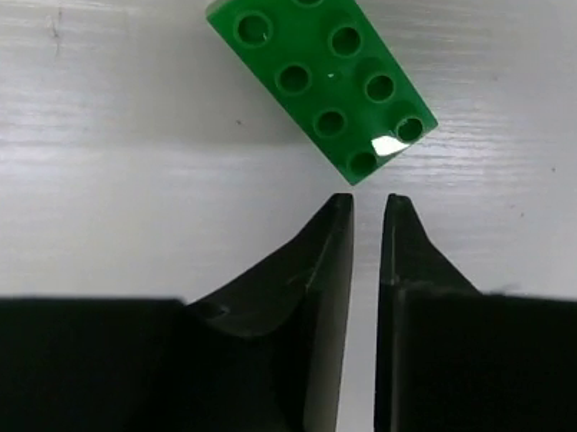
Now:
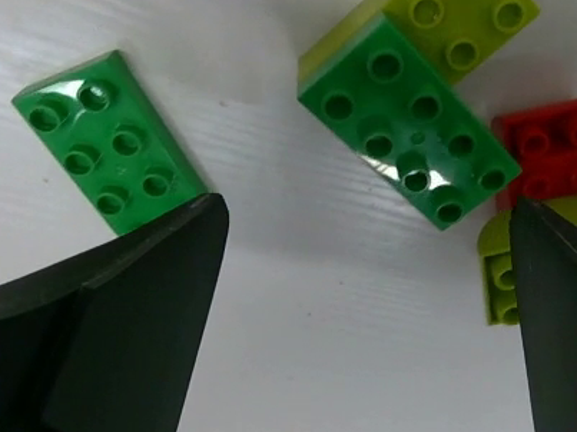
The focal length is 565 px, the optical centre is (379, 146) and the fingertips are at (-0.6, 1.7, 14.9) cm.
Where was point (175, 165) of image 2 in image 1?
[393, 63]
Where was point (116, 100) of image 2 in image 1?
out of view
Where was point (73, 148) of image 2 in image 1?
[288, 59]
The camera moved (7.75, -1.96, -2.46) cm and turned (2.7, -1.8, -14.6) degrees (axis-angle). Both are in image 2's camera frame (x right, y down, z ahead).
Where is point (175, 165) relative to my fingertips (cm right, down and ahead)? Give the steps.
Match in image 1: (393, 63)
Lens distortion: small
Corrected for the turn = (393, 63) rotated by (-2.7, 1.8, 14.6) degrees = (428, 98)
Parallax in x = 428 − 175 = 253 px
Pixels from centre = 428 − 379 = 49 px
Depth = (focal length × move right − pixels from centre × move ahead) ÷ parallax = (565 × 7.75 − 49 × (-2.46)) ÷ 253 = (4378.75 − (-120.54)) ÷ 253 = 4499.29 ÷ 253 = 17.8 cm
Right of the camera = (x − centre x) × depth ÷ focal length = (175 − 379) × 17.8 ÷ 565 = -6.4 cm
Down from the camera = (y − centre y) × depth ÷ focal length = (165 − 146) × 17.8 ÷ 565 = 0.6 cm
Offset = (right, down, depth) − fingertips = (-6.4, 0.6, 17.8) − (-0.6, 1.7, 14.9) = (-5.8, -1.1, 2.9) cm
Would closing now pinch that exact spot? no
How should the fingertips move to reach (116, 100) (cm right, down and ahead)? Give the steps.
Match in image 1: out of view, so can't triangulate
Depth ≈ 16.2 cm
Right of the camera = (x − centre x) × depth ÷ focal length = (116 − 379) × 16.2 ÷ 565 = -7.5 cm
Down from the camera = (y − centre y) × depth ÷ focal length = (100 − 146) × 16.2 ÷ 565 = -1.3 cm
Offset = (right, down, depth) − fingertips = (-7.5, -1.3, 16.2) − (-0.6, 1.7, 14.9) = (-6.9, -3.0, 1.3) cm
Would closing now pinch that exact spot? no
